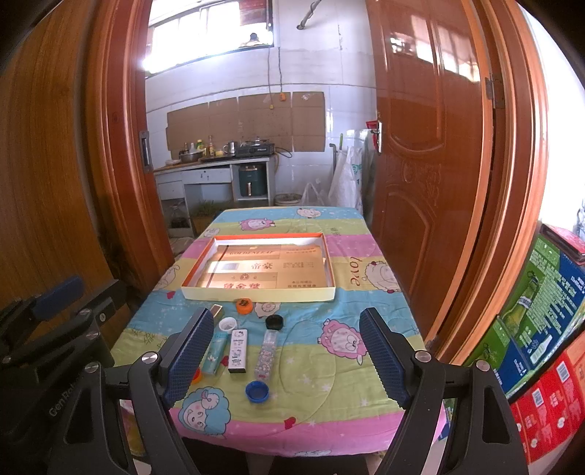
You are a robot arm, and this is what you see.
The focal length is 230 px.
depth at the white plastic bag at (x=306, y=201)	160.8 cm
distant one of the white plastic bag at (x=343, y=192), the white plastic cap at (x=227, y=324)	The white plastic bag
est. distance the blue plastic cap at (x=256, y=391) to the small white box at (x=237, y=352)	7.2 cm
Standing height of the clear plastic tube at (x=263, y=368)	1.8 cm
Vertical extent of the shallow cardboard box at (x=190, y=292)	2.9 cm
